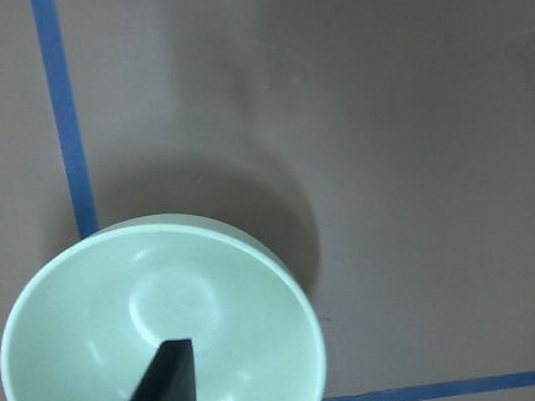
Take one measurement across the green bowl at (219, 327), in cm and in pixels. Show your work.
True size ≈ 13.4 cm
Edges: (4, 327), (320, 327)
Size in pixels = 320 − 4 = 316 px
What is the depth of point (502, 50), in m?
0.292
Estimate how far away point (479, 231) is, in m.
0.316
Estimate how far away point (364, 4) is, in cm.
27.9
